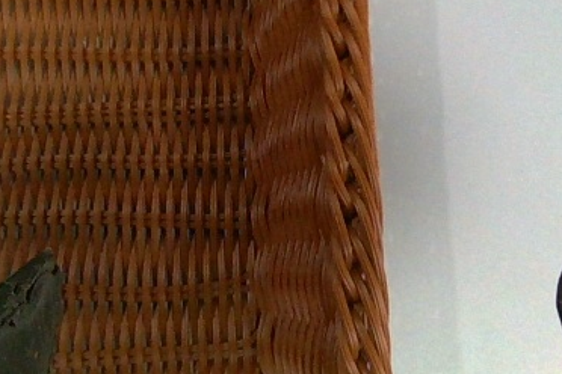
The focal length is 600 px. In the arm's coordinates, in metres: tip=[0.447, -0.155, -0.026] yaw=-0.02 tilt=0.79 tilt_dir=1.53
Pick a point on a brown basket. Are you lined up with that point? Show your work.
Brown basket: at (73, 11)
Where the gripper would land if lowered vertically: (276, 288)
Error right in the picture ≈ -0.074 m
Error up in the picture ≈ 0.099 m
Picture right, in the arm's axes = (cos(yaw), sin(yaw)) = (cos(-0.02), sin(-0.02)) = (1.000, -0.020)
Picture up, in the arm's axes = (-sin(yaw), cos(yaw)) = (0.020, 1.000)
Move = error right · picture right + error up · picture up = -0.074 · (1.000, -0.020) + 0.099 · (0.020, 1.000) = (-0.072, 0.100) m
Target = tip + move = (0.447, -0.155) + (-0.072, 0.100) = (0.375, -0.055) m
Distance to move = √((-0.072)² + 0.100²) = 0.123 m
Lined up (within 0.02 m)? 0.123 ≥ 0.02, so no
